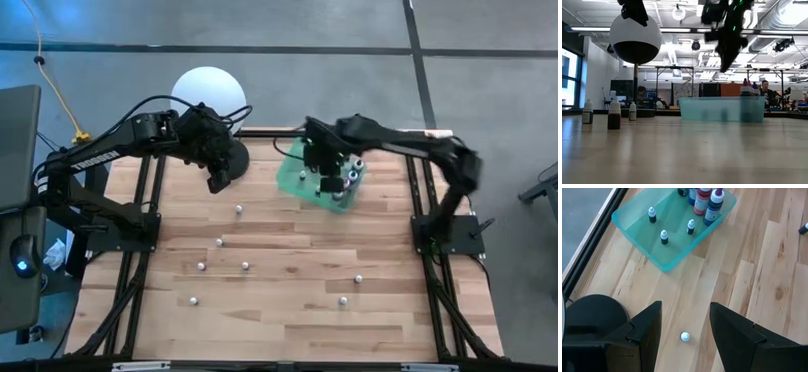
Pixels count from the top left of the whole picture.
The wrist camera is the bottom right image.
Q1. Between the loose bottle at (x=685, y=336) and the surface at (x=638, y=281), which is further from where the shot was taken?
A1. surface at (x=638, y=281)

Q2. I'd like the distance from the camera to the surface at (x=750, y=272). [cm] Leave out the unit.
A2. 42.7

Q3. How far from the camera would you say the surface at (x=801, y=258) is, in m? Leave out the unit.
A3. 0.452

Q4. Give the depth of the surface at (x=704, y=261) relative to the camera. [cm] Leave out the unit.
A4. 42.6

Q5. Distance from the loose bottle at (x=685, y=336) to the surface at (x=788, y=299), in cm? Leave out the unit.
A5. 26.7

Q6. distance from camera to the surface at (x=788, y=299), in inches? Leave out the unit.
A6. 16.2

